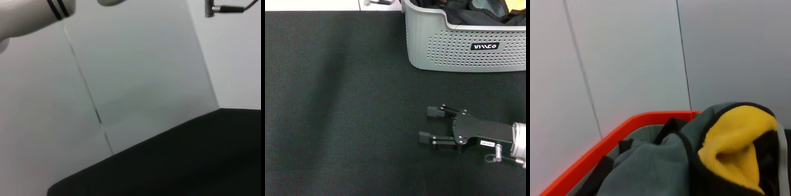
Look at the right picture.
> How far away does the spot at pixel column 584, row 139 sit from the point where this was shot?
14.1 inches
> Which one's nearer, the spot at pixel column 569, row 140 or the pale grey panelled wall near column 632, row 61?
the spot at pixel column 569, row 140
> Please tell me the depth of the spot at pixel column 667, row 87 as seen from the camera.
22.4 inches
> Find the depth of the spot at pixel column 782, row 98.
23.4 inches
> Estimate the distance between the camera and the spot at pixel column 583, row 179.
12.8 inches
> What's the distance from my viewpoint to the spot at pixel column 662, row 21?
21.1 inches
> Camera distance of the spot at pixel column 765, row 35?
21.7 inches
